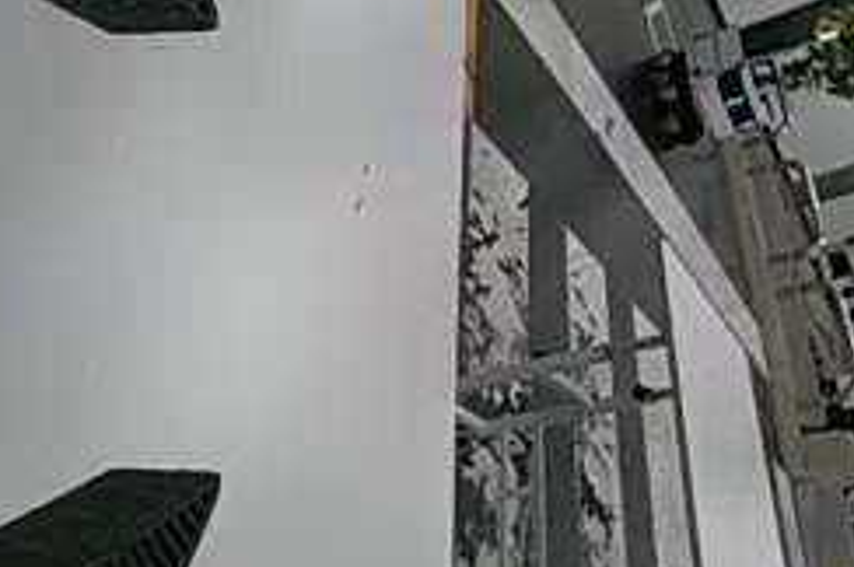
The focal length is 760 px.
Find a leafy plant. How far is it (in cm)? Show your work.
Position in the image: (838, 57)
Endpoints: (823, 86), (842, 8)
Size in the image = √((842 − 823)² + (86 − 8)²) = 80 px
Real size ≈ 80.2 cm
Distance = focal length × real size ÷ size in the image = 760 × 80.2 ÷ 80 = 761.9 cm
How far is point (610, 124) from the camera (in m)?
4.190
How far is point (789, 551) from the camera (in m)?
5.332
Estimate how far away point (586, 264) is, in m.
3.197
